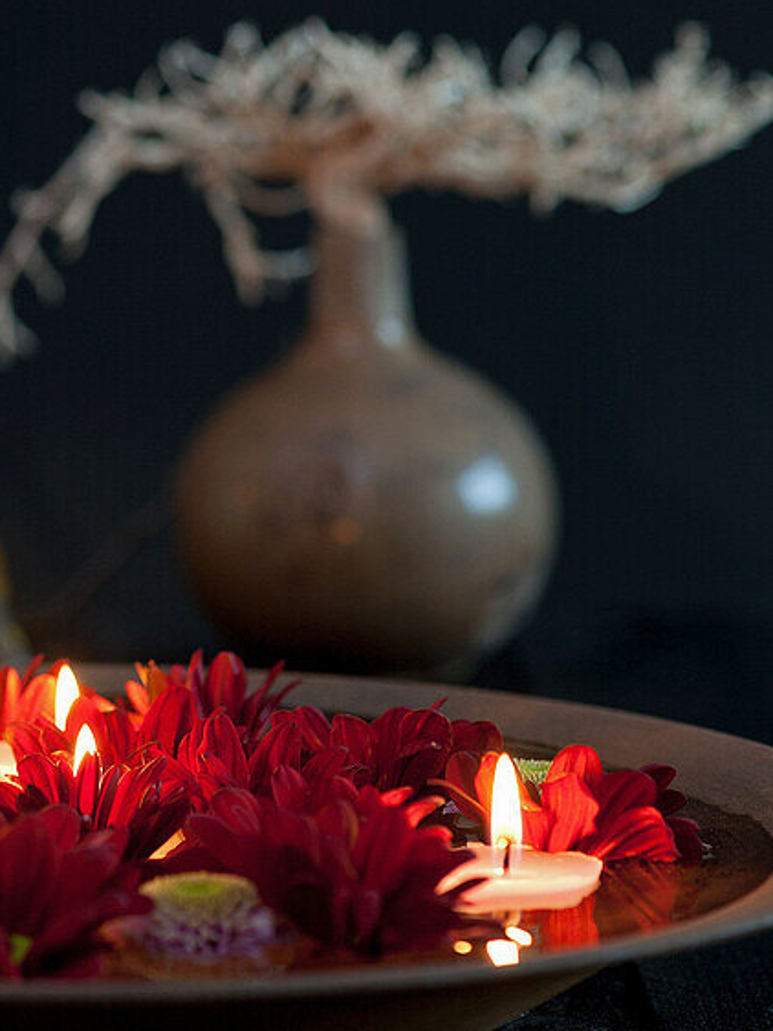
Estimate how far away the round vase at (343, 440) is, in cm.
105.4
